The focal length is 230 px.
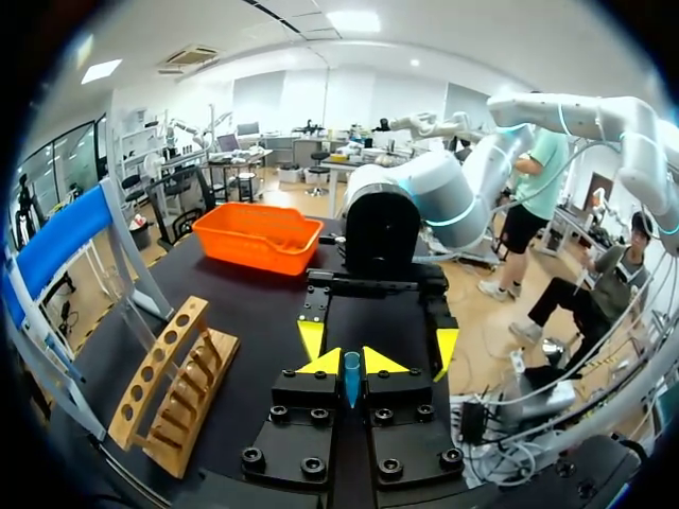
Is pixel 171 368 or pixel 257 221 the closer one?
pixel 171 368

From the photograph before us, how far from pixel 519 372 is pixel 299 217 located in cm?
108.3

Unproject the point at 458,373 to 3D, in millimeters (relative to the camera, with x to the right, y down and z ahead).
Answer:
(621, 623, 1082)

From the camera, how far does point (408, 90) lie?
3.590 m

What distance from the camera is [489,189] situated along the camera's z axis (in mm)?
330

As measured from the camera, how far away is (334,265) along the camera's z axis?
1.634 feet

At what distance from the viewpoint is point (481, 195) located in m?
0.324

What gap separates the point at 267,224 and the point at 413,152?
3.574 metres

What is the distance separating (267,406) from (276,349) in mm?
94

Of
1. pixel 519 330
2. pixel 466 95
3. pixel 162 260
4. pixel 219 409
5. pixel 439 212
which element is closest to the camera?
pixel 219 409

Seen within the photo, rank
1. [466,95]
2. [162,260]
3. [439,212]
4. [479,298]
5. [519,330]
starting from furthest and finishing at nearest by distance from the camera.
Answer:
[466,95], [479,298], [519,330], [162,260], [439,212]

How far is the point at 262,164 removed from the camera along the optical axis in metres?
4.666

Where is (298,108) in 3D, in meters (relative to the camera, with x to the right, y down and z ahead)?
(-1.203, -3.630, 4.188)

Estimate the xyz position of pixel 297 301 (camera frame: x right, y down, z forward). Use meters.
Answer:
(-0.097, 0.066, 0.400)

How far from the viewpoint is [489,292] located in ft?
5.444

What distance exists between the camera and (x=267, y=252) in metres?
0.421

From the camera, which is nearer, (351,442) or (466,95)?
(351,442)

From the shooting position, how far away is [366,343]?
341 mm

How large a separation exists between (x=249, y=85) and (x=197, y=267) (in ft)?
20.118

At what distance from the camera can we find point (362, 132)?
10.819 feet

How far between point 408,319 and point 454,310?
131.4 centimetres

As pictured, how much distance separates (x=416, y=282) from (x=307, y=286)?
267mm

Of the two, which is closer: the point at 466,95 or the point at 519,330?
the point at 519,330
